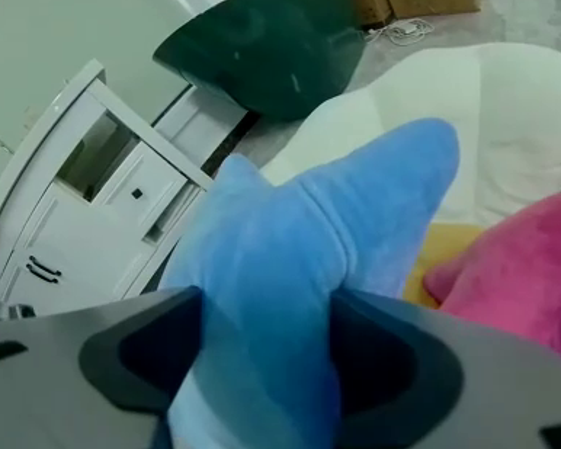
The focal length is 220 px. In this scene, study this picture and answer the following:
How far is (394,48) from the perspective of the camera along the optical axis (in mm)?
904

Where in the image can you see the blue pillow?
(304, 233)

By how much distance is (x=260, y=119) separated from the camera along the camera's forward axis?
130.4cm

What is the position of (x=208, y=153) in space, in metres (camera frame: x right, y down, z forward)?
(-0.435, -0.422, 1.230)

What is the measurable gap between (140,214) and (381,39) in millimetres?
1601

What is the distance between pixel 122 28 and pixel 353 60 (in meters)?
1.348

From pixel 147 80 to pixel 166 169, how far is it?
0.795 metres

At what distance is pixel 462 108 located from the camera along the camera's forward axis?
0.315 meters

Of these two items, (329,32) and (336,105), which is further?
(329,32)

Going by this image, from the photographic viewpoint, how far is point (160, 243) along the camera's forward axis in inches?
31.40

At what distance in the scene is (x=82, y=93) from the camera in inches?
17.01

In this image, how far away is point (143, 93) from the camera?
99.8 centimetres

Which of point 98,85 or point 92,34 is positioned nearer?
point 98,85

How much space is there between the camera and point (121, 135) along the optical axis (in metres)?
0.836

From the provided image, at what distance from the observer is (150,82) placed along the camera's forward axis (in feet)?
3.256

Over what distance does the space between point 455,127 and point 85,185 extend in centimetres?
112.7

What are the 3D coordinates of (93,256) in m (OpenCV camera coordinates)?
(-0.655, 0.141, 0.640)

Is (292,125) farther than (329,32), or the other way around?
(292,125)
